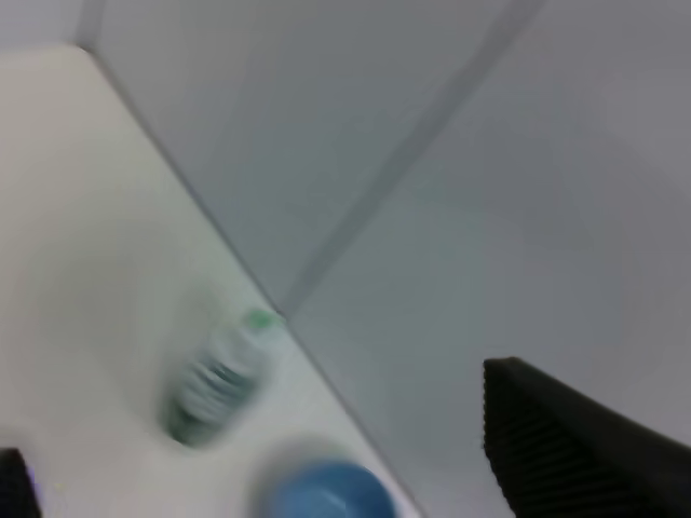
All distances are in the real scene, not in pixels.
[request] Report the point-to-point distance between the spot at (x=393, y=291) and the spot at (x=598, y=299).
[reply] 186 millimeters
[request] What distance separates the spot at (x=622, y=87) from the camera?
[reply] 388 millimeters
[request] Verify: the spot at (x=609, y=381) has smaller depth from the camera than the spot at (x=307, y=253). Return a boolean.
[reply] true
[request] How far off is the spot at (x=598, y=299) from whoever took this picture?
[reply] 439 millimeters
